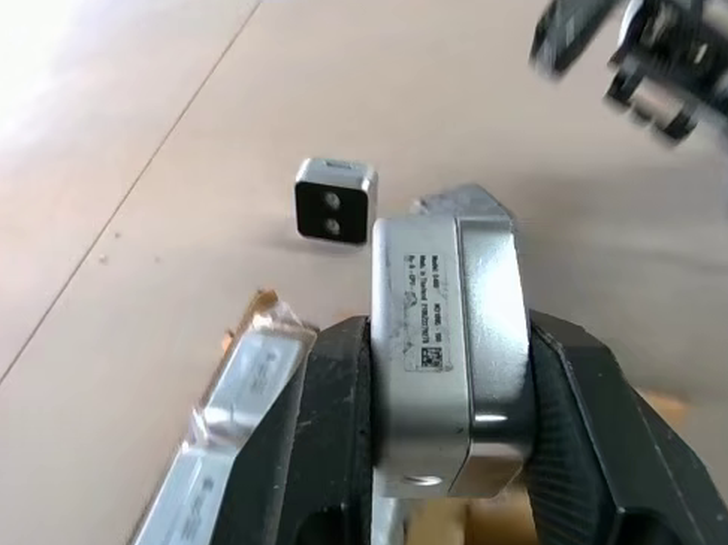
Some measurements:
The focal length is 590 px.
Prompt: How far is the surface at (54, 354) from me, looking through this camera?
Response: Depth: 25.7cm.

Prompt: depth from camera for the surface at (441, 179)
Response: Close to 35.3cm.

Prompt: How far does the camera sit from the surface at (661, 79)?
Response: It's 21.8cm away.

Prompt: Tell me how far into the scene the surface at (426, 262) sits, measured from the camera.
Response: 8.9cm.

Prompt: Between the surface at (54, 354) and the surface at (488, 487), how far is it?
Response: ~22.9cm

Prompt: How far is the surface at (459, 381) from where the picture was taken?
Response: Looks like 7.8cm.

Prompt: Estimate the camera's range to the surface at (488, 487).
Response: The camera is 8.7cm from the surface at (488, 487).

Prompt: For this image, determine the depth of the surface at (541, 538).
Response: Around 7.3cm.

